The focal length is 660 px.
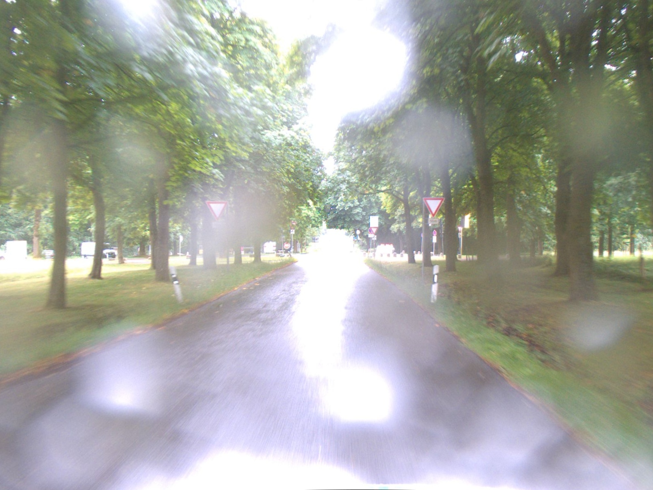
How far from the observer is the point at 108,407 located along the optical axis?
21.3ft

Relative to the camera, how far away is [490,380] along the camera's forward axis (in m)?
7.53

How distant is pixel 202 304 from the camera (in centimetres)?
1713

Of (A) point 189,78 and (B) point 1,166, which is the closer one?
(A) point 189,78

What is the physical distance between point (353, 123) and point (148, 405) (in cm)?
2076

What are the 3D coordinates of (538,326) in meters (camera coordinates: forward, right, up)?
(13.80, 4.49, -1.65)

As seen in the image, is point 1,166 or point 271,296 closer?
point 271,296

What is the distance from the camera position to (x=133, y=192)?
3576 centimetres

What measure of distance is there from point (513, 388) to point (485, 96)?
1968 centimetres

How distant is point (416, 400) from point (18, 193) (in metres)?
30.7

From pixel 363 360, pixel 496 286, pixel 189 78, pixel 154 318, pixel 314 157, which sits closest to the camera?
pixel 363 360

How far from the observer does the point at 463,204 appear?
6082 cm

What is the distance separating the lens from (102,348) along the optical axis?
1075 cm

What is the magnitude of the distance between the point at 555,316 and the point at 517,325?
0.85m

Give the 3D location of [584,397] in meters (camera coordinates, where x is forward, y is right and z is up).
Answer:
(5.82, 2.31, -1.31)

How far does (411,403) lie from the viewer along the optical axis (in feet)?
20.9

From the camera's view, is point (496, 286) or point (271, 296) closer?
point (271, 296)

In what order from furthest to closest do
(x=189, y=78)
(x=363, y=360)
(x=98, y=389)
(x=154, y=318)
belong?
(x=189, y=78) → (x=154, y=318) → (x=363, y=360) → (x=98, y=389)

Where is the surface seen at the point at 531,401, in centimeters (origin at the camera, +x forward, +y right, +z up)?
(656, 207, -150)

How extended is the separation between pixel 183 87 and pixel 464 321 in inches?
374

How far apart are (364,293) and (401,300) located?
6.11ft

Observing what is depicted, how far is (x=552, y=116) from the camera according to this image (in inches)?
912

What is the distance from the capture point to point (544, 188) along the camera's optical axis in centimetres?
3814
